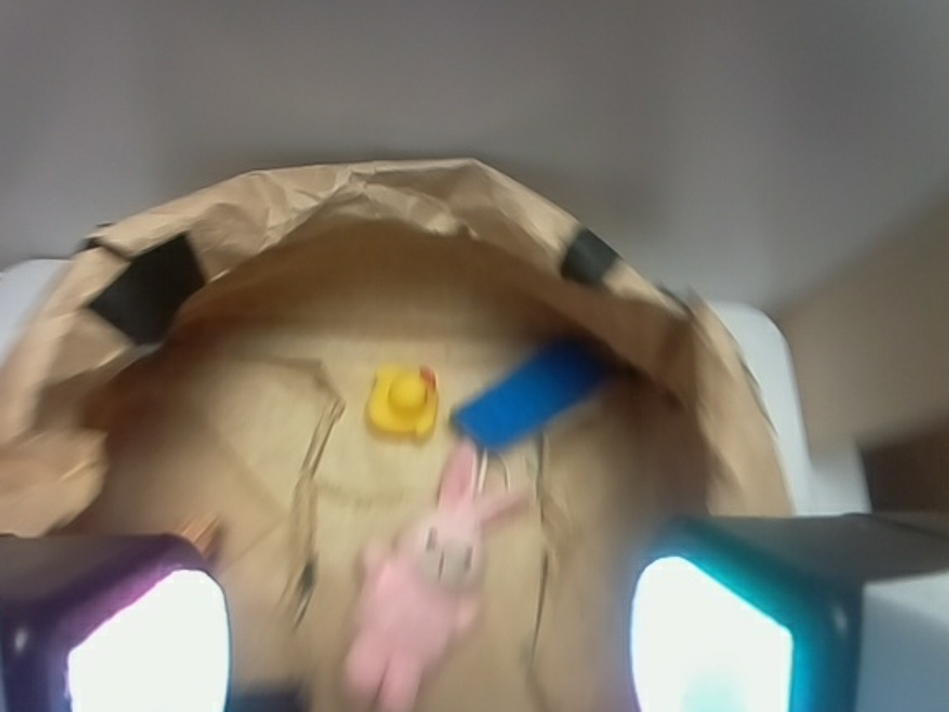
the yellow duck_width (centimeters): 3.0
shallower of the pink plush bunny and the blue block: pink plush bunny
the blue block - width (centimeters): 2.7
